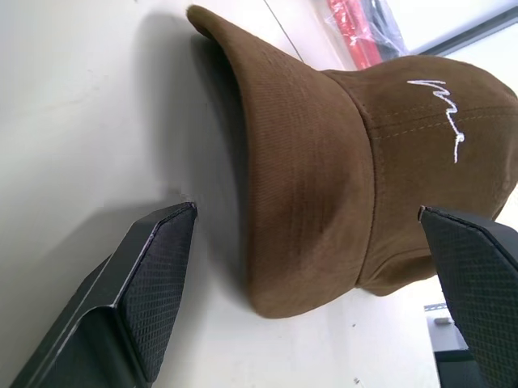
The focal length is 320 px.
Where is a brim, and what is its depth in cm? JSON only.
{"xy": [312, 182], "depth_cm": 11.3}
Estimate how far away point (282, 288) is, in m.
0.114
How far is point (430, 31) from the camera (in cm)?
79.0
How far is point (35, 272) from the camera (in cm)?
6.5
